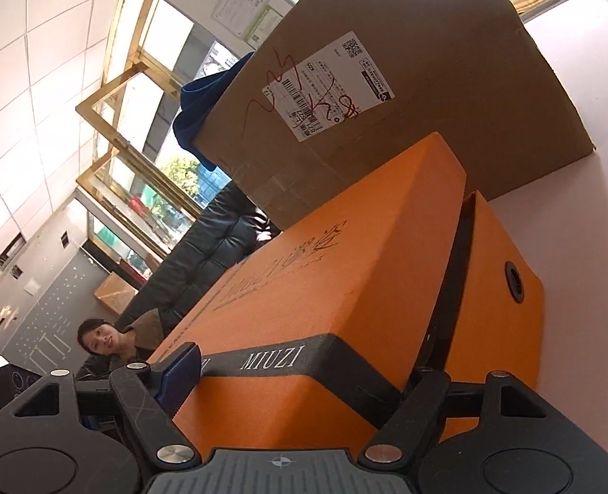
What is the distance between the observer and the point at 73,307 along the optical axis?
492.8cm

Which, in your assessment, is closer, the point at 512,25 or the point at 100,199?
the point at 512,25

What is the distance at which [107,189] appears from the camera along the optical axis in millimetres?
3992

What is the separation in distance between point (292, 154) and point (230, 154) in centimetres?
9.5

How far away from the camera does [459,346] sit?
132 millimetres

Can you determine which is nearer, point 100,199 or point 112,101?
point 112,101

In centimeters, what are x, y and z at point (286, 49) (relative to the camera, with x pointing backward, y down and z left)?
(-33.0, -20.7, 1.5)

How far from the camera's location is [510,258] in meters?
0.195

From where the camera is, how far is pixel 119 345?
1.429 m

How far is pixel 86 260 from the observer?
522.4 cm

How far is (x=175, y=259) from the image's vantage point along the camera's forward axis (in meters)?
2.075

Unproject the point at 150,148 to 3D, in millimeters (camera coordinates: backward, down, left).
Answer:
(-3811, -1185, 1793)

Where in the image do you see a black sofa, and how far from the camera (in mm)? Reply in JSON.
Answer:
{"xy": [203, 253], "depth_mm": 2156}

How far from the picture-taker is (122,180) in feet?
13.289

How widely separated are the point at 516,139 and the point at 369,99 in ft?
0.507

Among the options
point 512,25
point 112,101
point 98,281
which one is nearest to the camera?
point 512,25

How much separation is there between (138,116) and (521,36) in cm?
405.9

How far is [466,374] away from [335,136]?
309 mm
